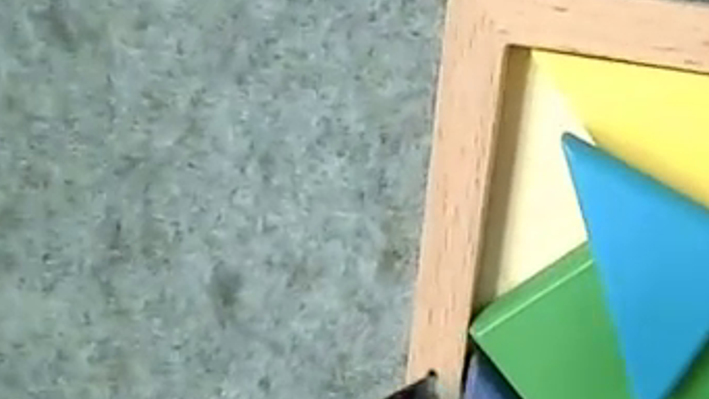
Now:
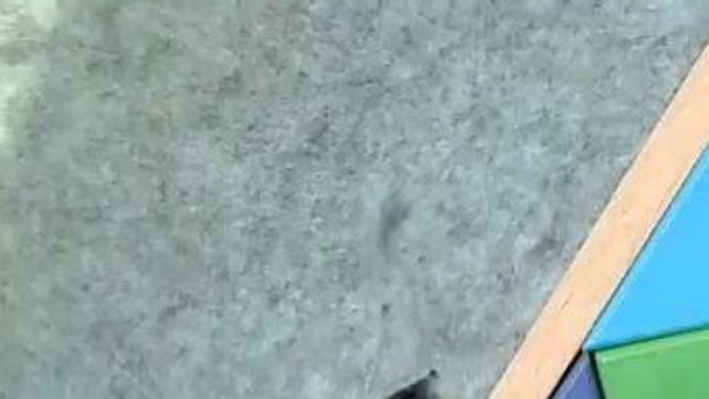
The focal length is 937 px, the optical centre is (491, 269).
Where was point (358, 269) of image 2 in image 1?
[220, 354]
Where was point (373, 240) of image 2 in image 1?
[217, 321]
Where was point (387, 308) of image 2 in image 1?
[266, 382]
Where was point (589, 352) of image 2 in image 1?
[476, 356]
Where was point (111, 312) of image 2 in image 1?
out of view
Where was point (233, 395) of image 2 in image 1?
out of view
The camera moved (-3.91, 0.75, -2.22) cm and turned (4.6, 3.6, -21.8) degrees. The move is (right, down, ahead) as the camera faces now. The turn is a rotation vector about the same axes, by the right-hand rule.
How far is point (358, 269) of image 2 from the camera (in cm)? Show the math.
In image 1: (220, 354)
Lens distortion: small
Corrected for the turn = (220, 354) rotated by (-4.6, -3.6, 21.8) degrees = (127, 310)
Parallax in x = 127 − 358 = -231 px
Pixels from centre = 127 − 491 = -364 px
Depth = (focal length × move right − pixels from centre × move ahead) / parallax = (937 × (-3.91) − (-364) × (-2.22)) / (-231) = (-3663.67 − 808.08) / (-231) = -4471.75 / (-231) = 19.4 cm
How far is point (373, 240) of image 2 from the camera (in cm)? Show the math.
In image 1: (217, 321)
Lens distortion: small
Corrected for the turn = (217, 321) rotated by (-4.6, -3.6, 21.8) degrees = (138, 277)
Parallax in x = 138 − 373 = -235 px
Pixels from centre = 138 − 491 = -353 px
Depth = (focal length × move right − pixels from centre × move ahead) / parallax = (937 × (-3.91) − (-353) × (-2.22)) / (-235) = (-3663.67 − 783.66) / (-235) = -4447.33 / (-235) = 18.9 cm
